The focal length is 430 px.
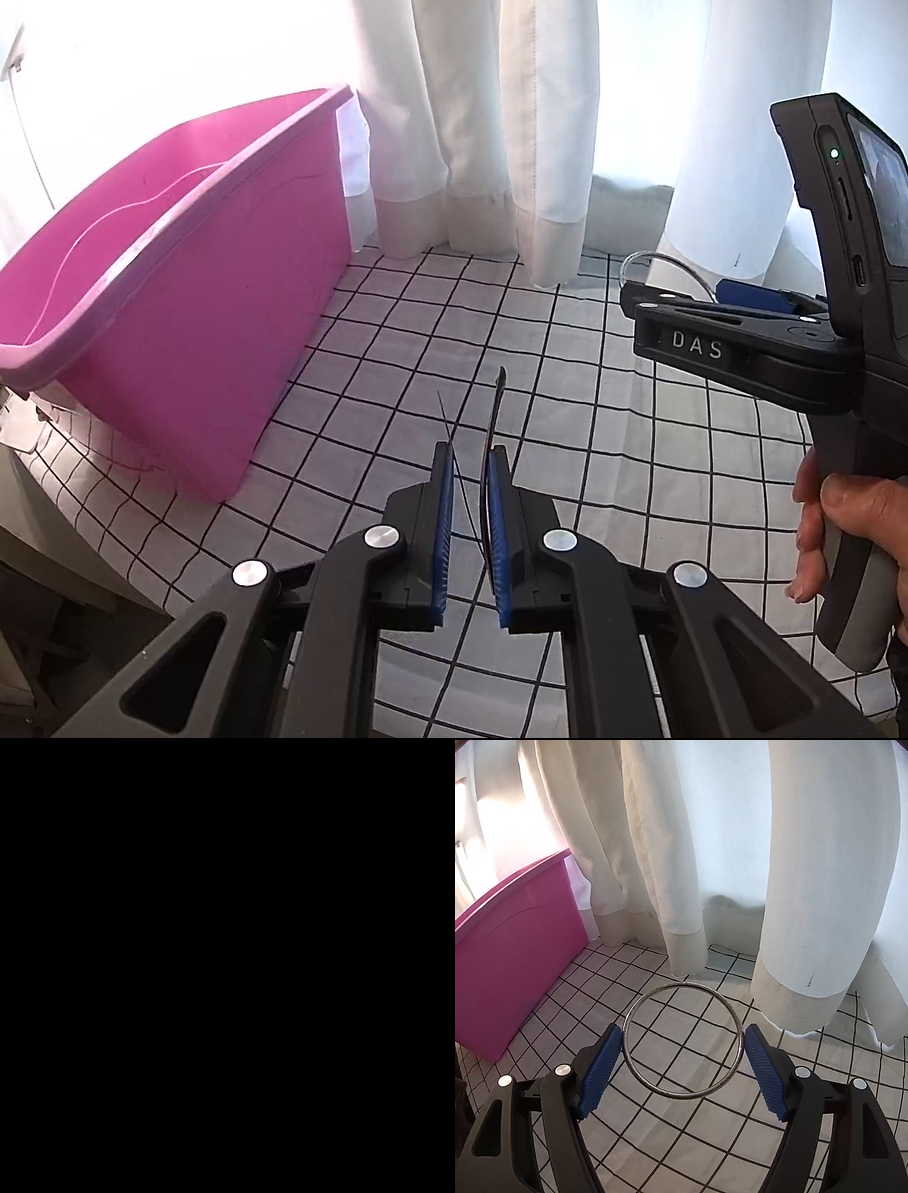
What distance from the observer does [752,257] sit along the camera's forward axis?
263 millimetres

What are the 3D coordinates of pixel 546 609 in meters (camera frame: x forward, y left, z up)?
(0.066, -0.016, -0.043)

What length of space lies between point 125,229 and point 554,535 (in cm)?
46.6

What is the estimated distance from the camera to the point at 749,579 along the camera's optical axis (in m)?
0.201

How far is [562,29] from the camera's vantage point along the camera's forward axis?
21.7cm

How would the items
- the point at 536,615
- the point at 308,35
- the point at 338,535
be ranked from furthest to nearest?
the point at 308,35, the point at 338,535, the point at 536,615

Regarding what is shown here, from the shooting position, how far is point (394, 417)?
30.9 centimetres

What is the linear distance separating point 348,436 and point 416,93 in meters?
0.287

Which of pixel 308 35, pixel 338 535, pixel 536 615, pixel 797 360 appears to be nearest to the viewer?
pixel 536 615

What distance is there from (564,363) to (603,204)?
0.594 feet

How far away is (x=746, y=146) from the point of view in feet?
0.679

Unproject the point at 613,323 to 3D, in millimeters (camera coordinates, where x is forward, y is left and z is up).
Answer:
(355, -140, 40)

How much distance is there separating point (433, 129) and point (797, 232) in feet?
1.210

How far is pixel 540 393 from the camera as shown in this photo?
31.3 cm

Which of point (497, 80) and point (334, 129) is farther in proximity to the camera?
point (334, 129)

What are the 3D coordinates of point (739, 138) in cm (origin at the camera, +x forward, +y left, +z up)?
(20.6, -19.2, 15.4)

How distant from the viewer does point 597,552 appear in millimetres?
74

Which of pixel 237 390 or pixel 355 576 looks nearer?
pixel 355 576

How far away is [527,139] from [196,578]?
0.409 meters

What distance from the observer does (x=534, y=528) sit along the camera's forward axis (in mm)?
86

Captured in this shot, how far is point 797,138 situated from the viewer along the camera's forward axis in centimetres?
8.5

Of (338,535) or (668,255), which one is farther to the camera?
(668,255)

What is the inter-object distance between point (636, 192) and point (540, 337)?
0.181 m
